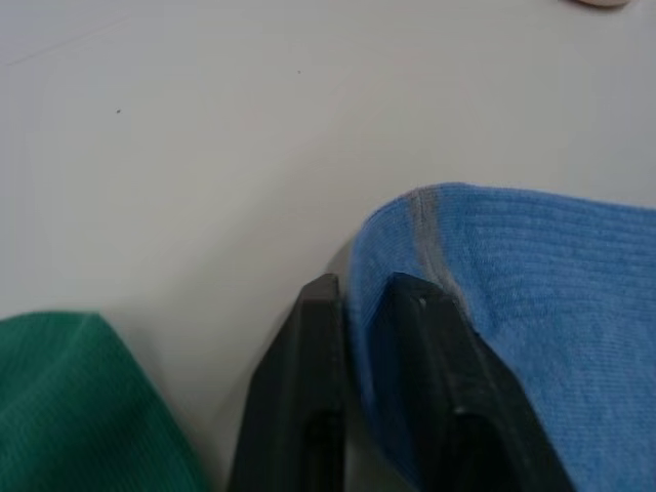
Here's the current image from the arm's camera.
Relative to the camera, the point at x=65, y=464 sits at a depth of 6.6 centimetres.
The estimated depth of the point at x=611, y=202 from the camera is 13.4 centimetres.
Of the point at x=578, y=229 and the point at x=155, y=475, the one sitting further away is the point at x=578, y=229.
